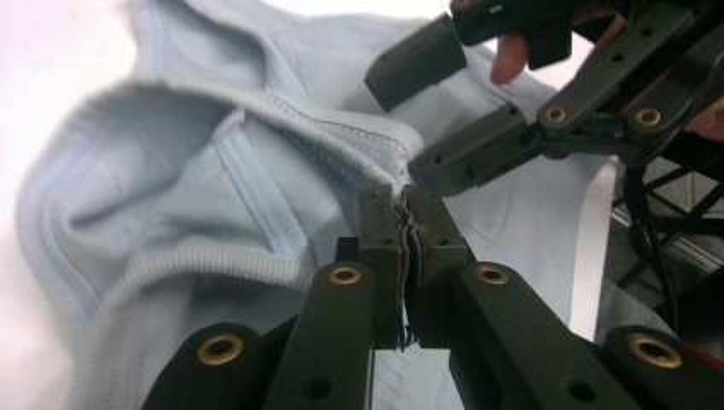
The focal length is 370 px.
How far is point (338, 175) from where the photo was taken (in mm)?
130

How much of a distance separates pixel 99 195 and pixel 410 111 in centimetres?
17.6

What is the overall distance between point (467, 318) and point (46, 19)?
11.21 inches

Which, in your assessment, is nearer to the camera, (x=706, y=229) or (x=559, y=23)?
(x=559, y=23)

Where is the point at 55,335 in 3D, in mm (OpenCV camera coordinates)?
(-114, 48, 137)

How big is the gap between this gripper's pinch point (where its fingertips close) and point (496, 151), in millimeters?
44

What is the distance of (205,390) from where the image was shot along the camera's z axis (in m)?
0.049

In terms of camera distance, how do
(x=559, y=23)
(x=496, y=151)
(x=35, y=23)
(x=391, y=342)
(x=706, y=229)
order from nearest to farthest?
(x=391, y=342)
(x=496, y=151)
(x=559, y=23)
(x=35, y=23)
(x=706, y=229)

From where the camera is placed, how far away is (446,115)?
0.251m

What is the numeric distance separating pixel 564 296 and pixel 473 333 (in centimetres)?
17.0

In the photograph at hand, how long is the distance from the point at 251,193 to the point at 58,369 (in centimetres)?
9.6

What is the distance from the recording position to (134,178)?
0.164 metres

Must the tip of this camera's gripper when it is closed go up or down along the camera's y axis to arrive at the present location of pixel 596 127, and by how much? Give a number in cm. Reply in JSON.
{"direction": "up", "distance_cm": 3.2}

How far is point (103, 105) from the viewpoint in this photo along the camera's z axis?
0.569 feet

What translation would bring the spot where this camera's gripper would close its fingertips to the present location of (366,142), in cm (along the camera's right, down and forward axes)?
(-0.8, -3.0, 2.0)

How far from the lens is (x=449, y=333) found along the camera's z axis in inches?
3.10

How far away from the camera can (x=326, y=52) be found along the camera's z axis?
24.0 centimetres

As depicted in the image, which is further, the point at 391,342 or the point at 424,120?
the point at 424,120

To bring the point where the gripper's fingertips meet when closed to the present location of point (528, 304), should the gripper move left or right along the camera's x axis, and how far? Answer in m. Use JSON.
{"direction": "right", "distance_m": 0.019}

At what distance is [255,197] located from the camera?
0.123 meters

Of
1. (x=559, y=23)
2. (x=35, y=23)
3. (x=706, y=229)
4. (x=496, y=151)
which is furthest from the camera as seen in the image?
(x=706, y=229)

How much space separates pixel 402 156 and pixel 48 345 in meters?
0.146

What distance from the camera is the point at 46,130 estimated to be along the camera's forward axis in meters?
0.180

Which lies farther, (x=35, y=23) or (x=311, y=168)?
(x=35, y=23)

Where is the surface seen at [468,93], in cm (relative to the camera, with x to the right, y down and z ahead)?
(7.7, -8.2, 26.9)

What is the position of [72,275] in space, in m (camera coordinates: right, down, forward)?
(-0.107, 0.026, 0.136)
